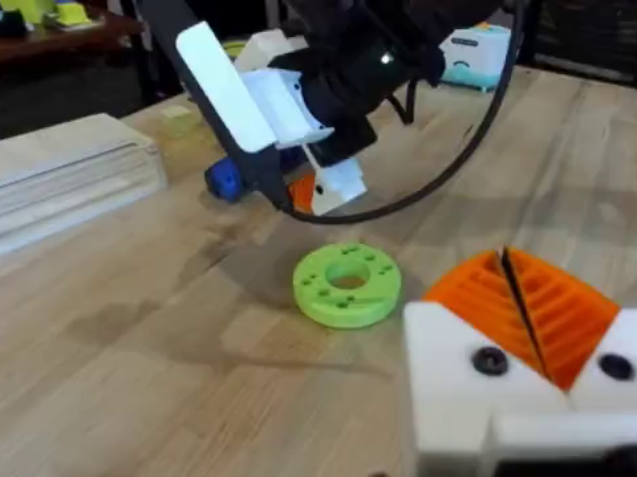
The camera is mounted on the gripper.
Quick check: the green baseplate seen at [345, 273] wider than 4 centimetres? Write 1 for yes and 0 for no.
1

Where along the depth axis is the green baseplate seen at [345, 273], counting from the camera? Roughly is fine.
The green baseplate seen at [345, 273] lies at roughly 0.41 metres from the camera.

